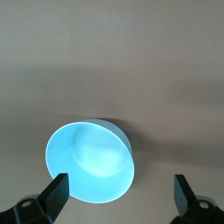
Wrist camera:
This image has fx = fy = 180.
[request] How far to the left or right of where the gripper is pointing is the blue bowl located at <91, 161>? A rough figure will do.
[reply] left 6 centimeters
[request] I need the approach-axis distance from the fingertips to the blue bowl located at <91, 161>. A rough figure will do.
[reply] around 11 centimeters
